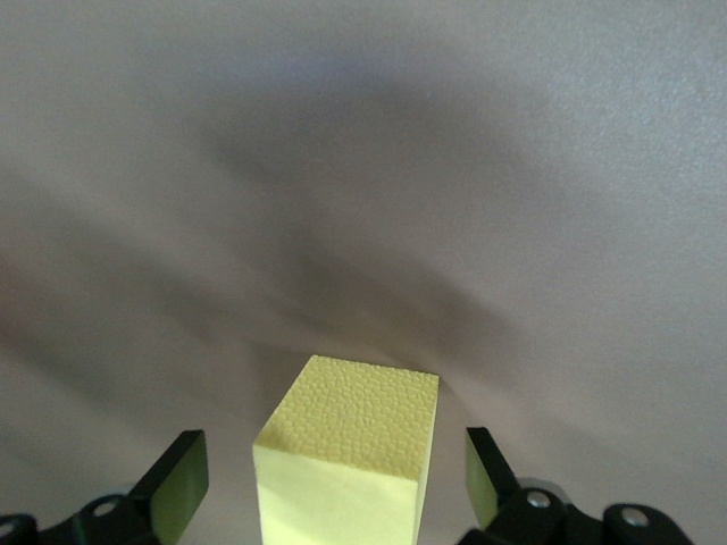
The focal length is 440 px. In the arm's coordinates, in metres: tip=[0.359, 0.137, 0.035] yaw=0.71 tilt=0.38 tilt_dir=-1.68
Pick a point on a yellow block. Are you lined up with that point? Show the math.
Yellow block: pixel (350, 454)
Where the gripper would land: (337, 434)
Gap right in the image ~ 0.009 m
Gap up in the image ~ 0.003 m
Image right, in the arm's axes = (cos(yaw), sin(yaw)) = (cos(0.71), sin(0.71)) = (0.758, 0.652)
Image up, in the arm's axes = (-sin(yaw), cos(yaw)) = (-0.652, 0.758)
Move = gap right * image right + gap up * image up = 0.009 * (0.758, 0.652) + 0.003 * (-0.652, 0.758) = (0.005, 0.008) m
Target = tip + move = (0.359, 0.137) + (0.005, 0.008) = (0.364, 0.145) m
Distance to move = sqrt(0.005**2 + 0.008**2) = 0.009 m
Lined up (within 0.02 m)? 0.009 < 0.02, so yes
